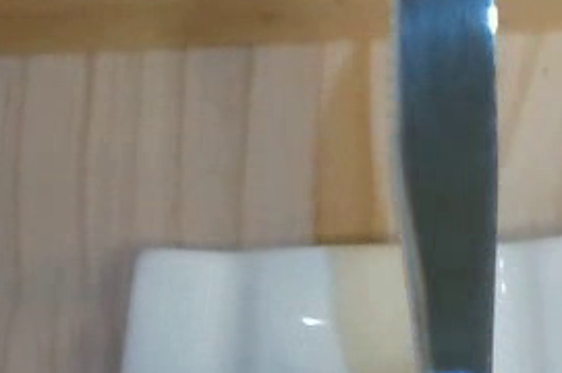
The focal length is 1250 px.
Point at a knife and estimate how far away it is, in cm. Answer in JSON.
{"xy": [446, 25], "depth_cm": 16.5}
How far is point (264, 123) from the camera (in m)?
0.307
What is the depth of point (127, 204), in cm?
30.3
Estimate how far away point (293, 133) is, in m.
0.305
